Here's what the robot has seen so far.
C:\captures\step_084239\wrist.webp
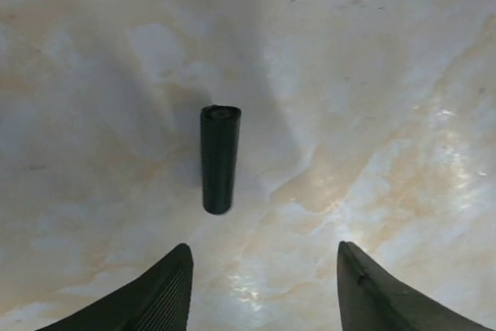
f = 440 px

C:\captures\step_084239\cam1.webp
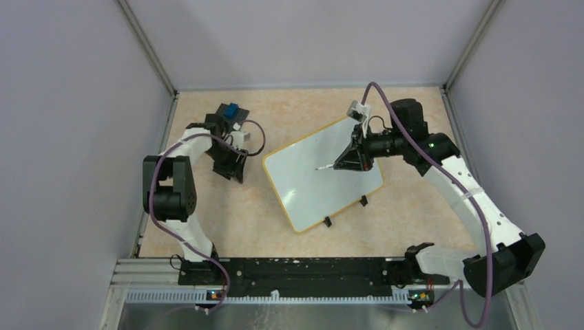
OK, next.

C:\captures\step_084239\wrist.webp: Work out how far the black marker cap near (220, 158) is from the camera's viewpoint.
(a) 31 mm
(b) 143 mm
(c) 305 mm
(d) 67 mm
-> b
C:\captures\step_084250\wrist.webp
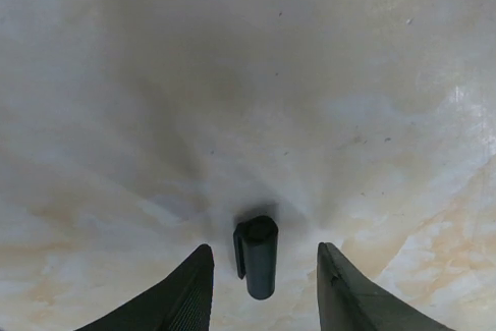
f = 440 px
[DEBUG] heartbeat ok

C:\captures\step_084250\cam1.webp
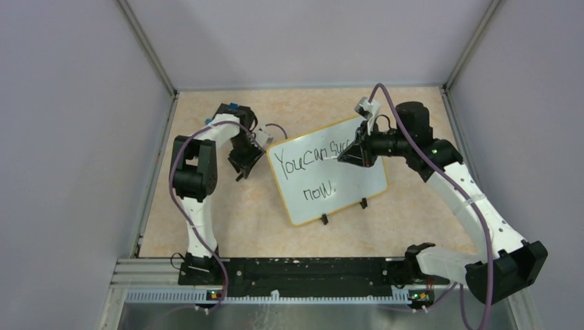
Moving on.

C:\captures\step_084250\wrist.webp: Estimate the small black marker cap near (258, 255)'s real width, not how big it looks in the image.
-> 15 mm
